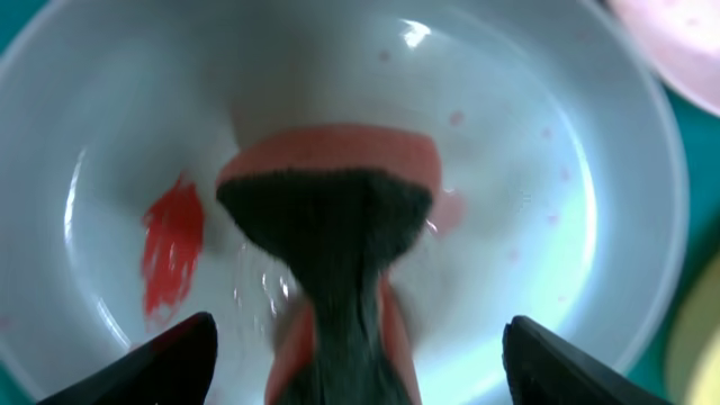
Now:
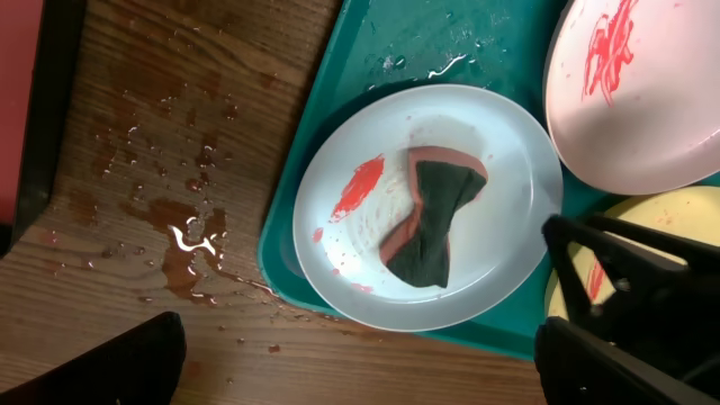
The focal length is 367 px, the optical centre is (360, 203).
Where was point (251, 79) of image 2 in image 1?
out of view
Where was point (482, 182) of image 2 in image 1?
[416, 199]
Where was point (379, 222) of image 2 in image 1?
[251, 310]
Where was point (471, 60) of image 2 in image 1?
out of view
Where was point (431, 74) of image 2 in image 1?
out of view
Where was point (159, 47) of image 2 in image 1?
out of view
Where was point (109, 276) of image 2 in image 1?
out of view
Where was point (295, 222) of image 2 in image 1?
[29, 364]
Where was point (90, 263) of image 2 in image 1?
out of view
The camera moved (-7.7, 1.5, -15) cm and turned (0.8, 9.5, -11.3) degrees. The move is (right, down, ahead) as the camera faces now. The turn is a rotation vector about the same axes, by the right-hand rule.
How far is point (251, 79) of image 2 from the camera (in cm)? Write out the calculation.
In image 1: out of view, so can't triangulate
Depth by eye ≈ 21.7 cm
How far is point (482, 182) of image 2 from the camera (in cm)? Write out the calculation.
In image 1: (416, 199)
Lens distortion: small
Without the rotation = (416, 199) rotated by (-0.8, -9.5, 11.3) degrees = (354, 209)
Parallax in x = 354 − 482 = -128 px
Pixels from centre = 354 − 360 = -6 px
Depth = (focal length × move right − pixels from centre × move ahead) ÷ parallax = (367 × (-7.7) − (-6) × (-15)) ÷ (-128) = (-2825.9 − 90) ÷ (-128) = -2915.9 ÷ (-128) = 22.8 cm
